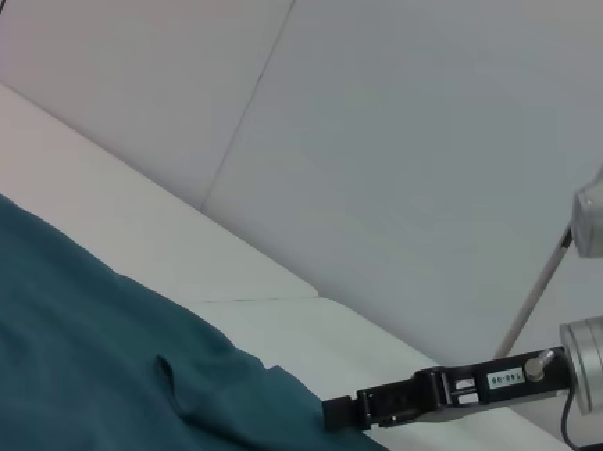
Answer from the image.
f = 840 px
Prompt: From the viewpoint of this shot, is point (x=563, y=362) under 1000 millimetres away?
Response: yes

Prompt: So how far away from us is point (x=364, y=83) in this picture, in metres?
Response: 0.897 metres

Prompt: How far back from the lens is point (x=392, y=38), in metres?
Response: 0.885 metres

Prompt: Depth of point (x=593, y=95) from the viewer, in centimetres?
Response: 79.0 centimetres

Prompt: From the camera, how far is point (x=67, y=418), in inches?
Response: 16.5 inches

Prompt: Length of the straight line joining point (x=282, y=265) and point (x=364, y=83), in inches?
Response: 8.5 inches

